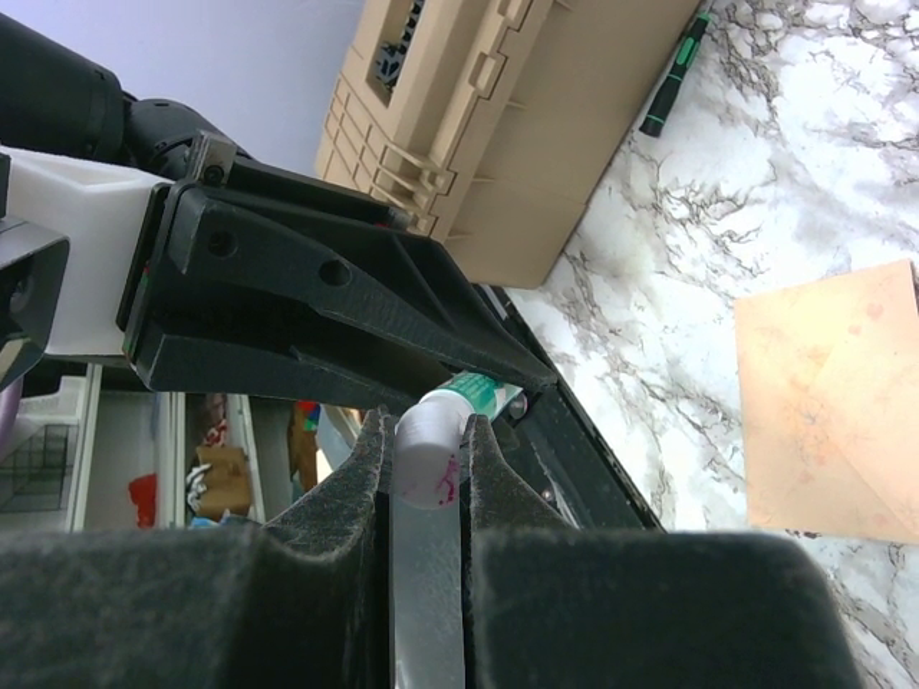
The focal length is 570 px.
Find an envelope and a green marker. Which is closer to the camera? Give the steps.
Envelope: pixel (827, 348), depth ≈ 35.8 cm
Green marker: pixel (655, 118), depth ≈ 48.8 cm
Compare the depths: 35.8 < 48.8
Answer: envelope
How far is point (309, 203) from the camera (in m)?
0.198
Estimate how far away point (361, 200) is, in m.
0.213
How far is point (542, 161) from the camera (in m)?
0.493
